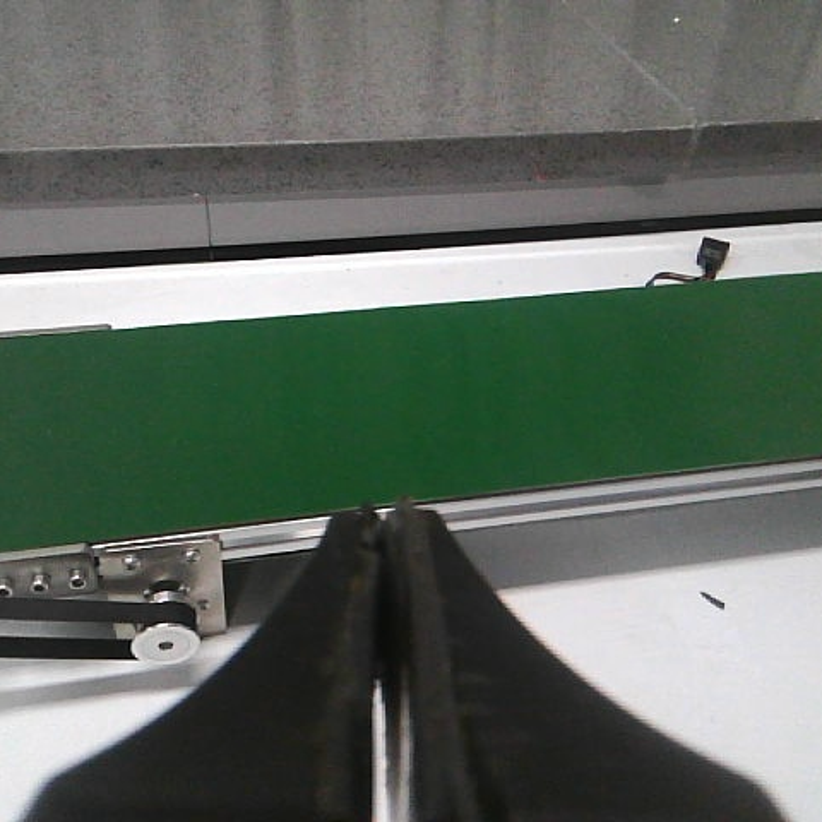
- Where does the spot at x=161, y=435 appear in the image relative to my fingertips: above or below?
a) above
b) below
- a
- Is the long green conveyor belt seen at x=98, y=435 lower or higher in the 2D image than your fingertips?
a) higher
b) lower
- a
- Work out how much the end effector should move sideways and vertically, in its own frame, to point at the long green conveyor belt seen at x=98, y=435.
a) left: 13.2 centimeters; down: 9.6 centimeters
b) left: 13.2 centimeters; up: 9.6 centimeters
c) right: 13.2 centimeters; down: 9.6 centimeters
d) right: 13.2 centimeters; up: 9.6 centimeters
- a
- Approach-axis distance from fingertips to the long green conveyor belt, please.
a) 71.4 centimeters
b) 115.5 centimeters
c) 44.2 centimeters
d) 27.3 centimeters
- d
